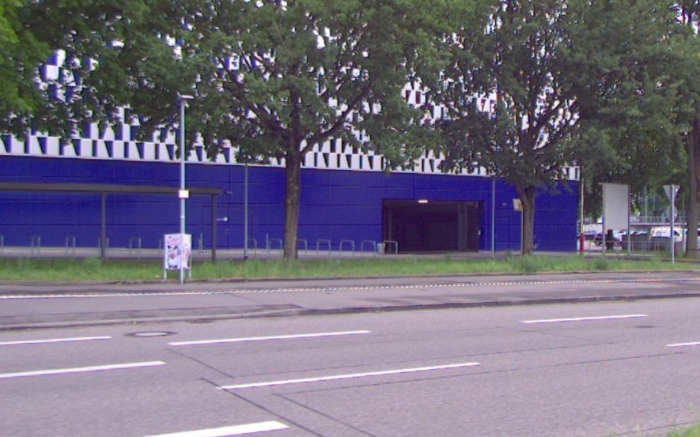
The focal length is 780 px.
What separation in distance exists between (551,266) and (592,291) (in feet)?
24.5

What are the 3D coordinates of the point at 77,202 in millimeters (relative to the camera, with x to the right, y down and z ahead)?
(-12278, -679, 35893)

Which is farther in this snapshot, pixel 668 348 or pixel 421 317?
pixel 421 317

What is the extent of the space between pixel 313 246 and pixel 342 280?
15.8 metres

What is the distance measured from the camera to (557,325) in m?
11.5

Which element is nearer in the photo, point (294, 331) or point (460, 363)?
point (460, 363)

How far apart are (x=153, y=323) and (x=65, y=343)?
2.45 m

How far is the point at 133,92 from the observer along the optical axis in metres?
24.8

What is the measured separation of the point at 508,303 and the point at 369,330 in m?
5.77

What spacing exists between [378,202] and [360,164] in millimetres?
2385

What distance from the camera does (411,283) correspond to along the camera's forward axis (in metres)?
19.6

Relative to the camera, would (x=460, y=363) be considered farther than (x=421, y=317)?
No

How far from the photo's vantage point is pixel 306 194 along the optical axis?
41905 mm

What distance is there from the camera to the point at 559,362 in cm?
813

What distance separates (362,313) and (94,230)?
25.2 meters

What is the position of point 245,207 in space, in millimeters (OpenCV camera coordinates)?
(-5285, -544, 40068)

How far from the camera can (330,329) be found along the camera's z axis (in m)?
11.3

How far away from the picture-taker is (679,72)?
31634mm

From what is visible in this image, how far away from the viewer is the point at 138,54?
23.8 meters

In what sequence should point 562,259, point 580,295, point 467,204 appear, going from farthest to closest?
point 467,204
point 562,259
point 580,295

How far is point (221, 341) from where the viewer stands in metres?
10.1

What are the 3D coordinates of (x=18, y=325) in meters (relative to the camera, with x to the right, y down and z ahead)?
(-5.21, 1.63, 12.53)

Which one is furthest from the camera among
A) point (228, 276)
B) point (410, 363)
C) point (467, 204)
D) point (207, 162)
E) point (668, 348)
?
point (467, 204)
